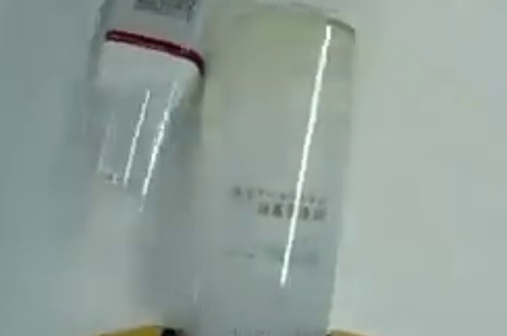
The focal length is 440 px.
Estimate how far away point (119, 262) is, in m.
0.13
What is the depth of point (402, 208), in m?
0.15
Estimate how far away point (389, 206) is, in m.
0.15
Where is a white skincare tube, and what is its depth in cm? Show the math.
Pixel: (275, 117)
Endpoints: (197, 272), (332, 285)
Span in pixels = sqrt((332 - 197)^2 + (285 - 272)^2) = 136 px
Actual span ≈ 3.2 cm
Depth = focal length * actual span / span in pixels = 440 * 3.2 / 136 = 10.4 cm
